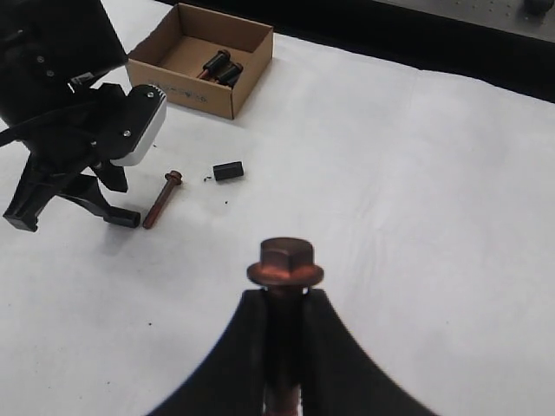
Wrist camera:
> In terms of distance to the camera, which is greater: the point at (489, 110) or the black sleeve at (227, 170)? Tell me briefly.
I think the point at (489, 110).
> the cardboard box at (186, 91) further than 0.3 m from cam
Yes
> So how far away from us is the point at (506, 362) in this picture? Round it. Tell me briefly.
About 0.40 m from the camera.
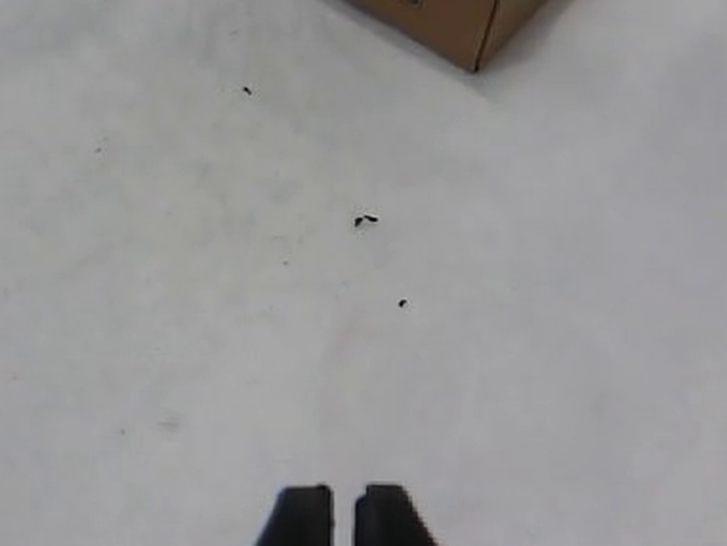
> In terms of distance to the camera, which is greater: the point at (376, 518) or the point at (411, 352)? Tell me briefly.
I think the point at (411, 352).
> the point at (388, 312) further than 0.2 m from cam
Yes
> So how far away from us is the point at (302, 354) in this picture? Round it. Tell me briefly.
About 0.36 m from the camera.
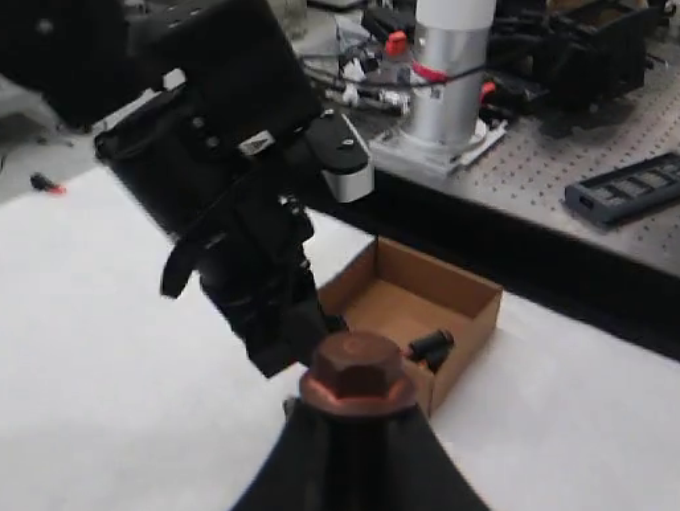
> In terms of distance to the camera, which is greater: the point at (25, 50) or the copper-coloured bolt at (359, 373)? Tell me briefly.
I think the point at (25, 50).
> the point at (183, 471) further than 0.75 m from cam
No
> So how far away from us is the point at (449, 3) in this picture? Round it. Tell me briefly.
About 0.72 m from the camera.
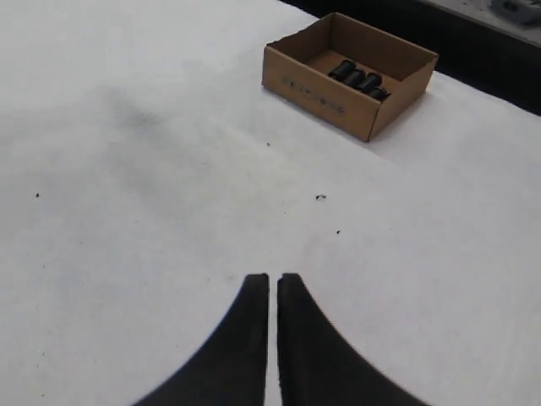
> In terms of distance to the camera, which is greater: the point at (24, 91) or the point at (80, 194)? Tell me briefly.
I think the point at (24, 91).
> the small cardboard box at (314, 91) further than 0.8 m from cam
No
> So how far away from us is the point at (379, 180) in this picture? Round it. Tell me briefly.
About 0.41 m from the camera.
